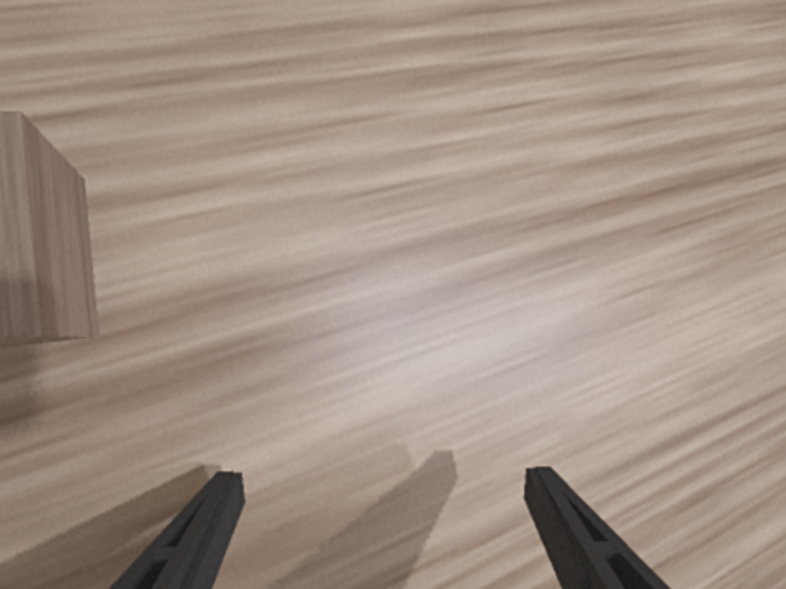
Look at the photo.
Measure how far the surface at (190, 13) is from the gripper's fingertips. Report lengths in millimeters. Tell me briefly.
The gap between the jaw tips and the surface at (190, 13) is about 139 millimeters.
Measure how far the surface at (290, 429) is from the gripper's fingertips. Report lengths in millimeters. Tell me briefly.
The gap between the jaw tips and the surface at (290, 429) is about 32 millimeters.
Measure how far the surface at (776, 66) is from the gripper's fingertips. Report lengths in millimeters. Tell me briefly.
The gap between the jaw tips and the surface at (776, 66) is about 240 millimeters.
